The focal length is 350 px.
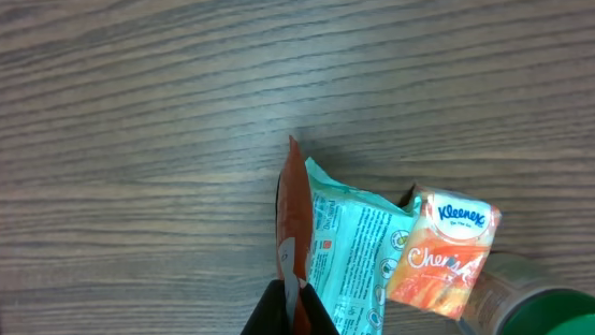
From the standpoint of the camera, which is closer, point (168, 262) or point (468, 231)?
point (468, 231)

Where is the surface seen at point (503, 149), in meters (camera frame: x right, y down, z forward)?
(0.138, -0.012, 0.234)

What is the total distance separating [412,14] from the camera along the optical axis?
0.227m

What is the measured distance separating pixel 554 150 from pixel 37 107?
35.1 cm

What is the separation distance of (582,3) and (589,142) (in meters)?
0.090

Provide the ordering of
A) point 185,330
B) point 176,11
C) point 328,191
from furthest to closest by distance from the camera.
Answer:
point 185,330 > point 176,11 > point 328,191

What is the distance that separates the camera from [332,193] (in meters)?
0.206

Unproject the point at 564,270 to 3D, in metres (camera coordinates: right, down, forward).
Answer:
(0.186, 0.072, 0.241)

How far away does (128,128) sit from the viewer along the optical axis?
234mm

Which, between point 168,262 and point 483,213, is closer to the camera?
point 483,213

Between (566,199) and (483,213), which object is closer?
(483,213)

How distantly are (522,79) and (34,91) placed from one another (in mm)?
326

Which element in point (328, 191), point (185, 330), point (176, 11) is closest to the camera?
point (328, 191)

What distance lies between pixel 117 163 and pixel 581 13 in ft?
1.057

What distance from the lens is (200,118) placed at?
0.234 metres

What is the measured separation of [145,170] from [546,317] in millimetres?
244

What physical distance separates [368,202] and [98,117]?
0.187 meters

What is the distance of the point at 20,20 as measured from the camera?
0.749 ft

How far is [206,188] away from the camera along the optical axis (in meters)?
0.238

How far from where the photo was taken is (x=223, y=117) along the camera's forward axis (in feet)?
0.766

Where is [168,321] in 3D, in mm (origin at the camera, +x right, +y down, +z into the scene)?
(-93, 111, 247)

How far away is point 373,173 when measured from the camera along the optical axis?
9.30 inches

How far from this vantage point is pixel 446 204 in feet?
0.677
